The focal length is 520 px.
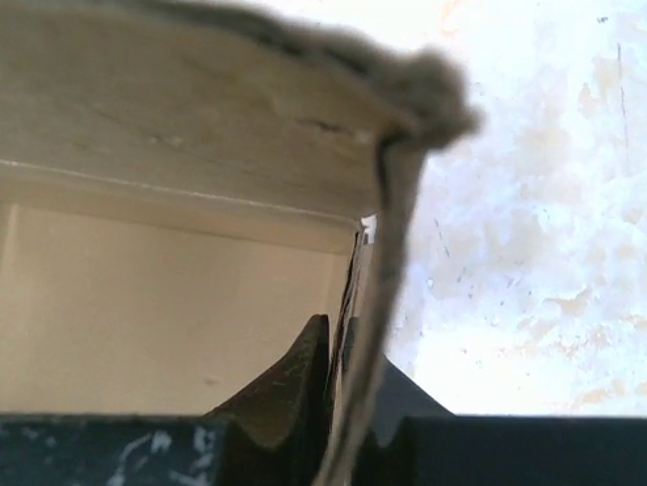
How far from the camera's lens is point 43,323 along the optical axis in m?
0.31

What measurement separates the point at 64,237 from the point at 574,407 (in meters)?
0.32

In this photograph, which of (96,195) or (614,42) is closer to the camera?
(96,195)

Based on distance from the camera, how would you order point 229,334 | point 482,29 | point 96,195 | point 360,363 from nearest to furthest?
1. point 360,363
2. point 96,195
3. point 229,334
4. point 482,29

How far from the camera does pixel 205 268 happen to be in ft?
1.02

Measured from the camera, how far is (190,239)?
0.31m

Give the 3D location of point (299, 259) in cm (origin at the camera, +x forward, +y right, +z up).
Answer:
(31.1, -1.4, -1.0)

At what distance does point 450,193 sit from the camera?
1.039 feet

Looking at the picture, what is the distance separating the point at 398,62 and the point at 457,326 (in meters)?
0.17

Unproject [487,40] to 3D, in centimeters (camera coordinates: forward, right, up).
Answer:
(32.9, 10.5, 12.9)

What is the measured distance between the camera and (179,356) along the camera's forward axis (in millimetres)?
304

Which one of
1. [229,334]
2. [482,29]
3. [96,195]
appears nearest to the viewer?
[96,195]

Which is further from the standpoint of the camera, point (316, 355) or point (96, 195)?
point (96, 195)

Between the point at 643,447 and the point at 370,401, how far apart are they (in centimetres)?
5.8

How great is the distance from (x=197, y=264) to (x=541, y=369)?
215 millimetres

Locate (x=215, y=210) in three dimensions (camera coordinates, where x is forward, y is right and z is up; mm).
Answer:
(273, -56, 17)

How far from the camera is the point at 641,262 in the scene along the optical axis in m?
0.30

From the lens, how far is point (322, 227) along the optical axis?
27.3 cm

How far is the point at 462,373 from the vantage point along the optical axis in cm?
30.1

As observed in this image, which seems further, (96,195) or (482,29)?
(482,29)

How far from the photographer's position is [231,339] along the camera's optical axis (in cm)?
30.5

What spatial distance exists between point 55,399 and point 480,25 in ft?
1.14

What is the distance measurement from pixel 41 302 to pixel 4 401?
6.1 centimetres
